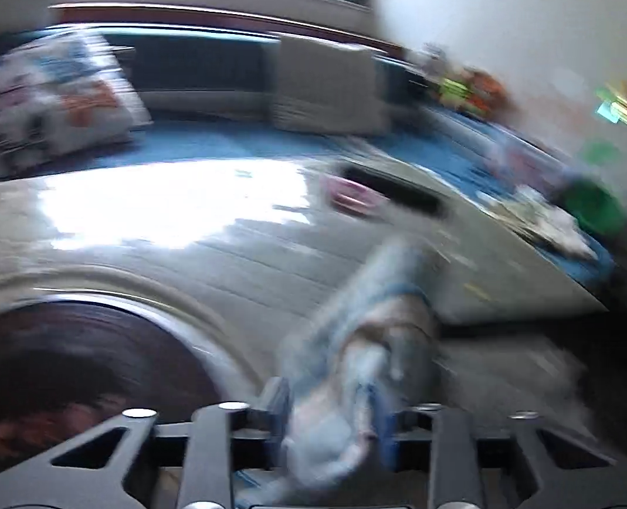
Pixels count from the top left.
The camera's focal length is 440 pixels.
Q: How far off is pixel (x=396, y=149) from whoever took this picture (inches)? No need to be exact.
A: 76 inches
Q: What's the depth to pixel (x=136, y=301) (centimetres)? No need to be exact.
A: 32 centimetres
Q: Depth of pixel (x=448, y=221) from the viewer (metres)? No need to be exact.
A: 0.57 metres
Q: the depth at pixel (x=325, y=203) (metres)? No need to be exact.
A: 0.52 metres
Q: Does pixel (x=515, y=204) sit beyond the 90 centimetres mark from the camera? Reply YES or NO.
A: YES
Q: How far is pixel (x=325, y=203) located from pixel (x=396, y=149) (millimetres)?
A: 1515 millimetres
